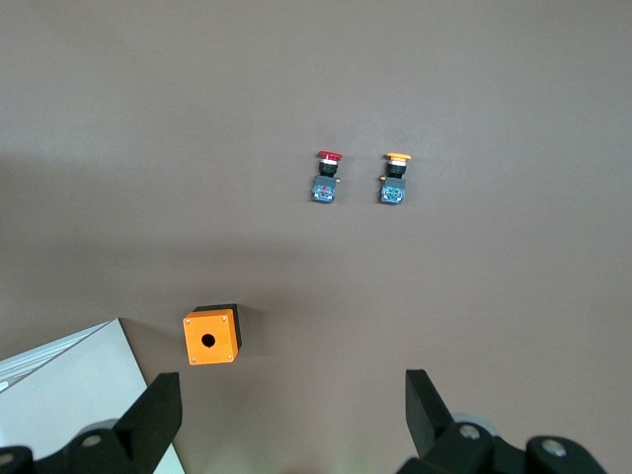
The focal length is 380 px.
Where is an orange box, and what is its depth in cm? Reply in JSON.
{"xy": [211, 326], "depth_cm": 59.5}
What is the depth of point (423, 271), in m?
0.64
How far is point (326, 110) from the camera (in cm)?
60.9
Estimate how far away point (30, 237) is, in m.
0.64
